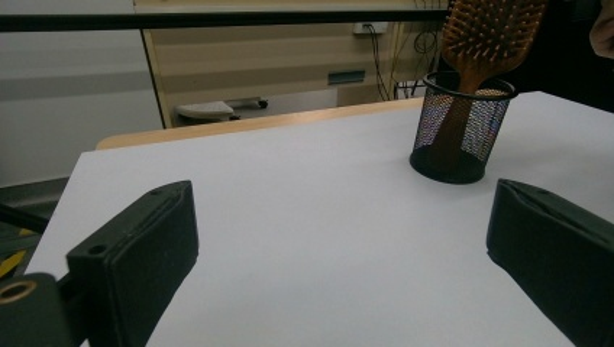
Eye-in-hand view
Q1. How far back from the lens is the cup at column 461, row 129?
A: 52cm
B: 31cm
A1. B: 31cm

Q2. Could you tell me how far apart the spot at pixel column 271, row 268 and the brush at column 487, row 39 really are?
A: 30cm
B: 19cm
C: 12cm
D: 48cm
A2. A: 30cm

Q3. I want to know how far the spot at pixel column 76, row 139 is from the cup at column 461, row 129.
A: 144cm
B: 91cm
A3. A: 144cm

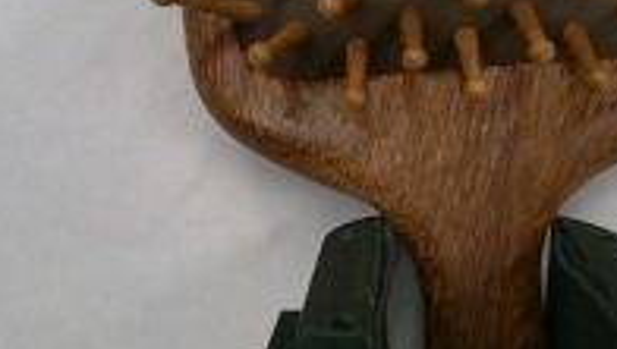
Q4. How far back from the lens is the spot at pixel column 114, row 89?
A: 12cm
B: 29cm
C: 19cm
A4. A: 12cm

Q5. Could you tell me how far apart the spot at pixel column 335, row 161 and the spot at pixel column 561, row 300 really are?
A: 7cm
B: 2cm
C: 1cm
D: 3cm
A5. D: 3cm

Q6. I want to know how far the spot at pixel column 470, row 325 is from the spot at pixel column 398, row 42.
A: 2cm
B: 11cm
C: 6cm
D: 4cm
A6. D: 4cm

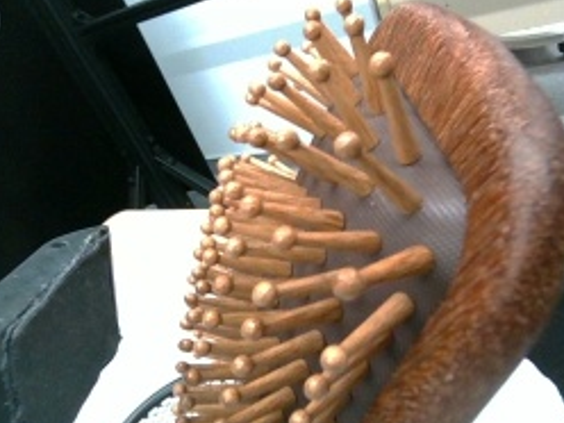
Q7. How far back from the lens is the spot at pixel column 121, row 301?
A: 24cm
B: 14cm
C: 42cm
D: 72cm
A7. C: 42cm

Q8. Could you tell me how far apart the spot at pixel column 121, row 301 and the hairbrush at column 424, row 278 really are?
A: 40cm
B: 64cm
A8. A: 40cm

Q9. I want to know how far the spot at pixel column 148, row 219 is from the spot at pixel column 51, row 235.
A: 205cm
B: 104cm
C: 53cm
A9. B: 104cm

